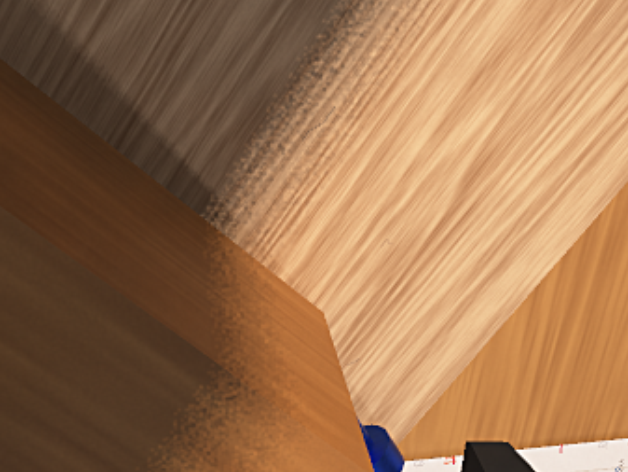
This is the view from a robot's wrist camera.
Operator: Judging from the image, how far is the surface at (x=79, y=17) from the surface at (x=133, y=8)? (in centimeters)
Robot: 1.2 centimeters.
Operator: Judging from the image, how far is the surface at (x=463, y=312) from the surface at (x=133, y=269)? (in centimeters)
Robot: 10.8 centimeters.
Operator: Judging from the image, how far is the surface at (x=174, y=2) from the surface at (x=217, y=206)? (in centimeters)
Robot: 4.9 centimeters.
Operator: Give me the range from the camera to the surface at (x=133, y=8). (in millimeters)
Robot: 192 millimeters.
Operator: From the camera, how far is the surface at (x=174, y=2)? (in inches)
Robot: 7.6 inches.
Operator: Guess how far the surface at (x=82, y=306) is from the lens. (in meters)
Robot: 0.140 meters.
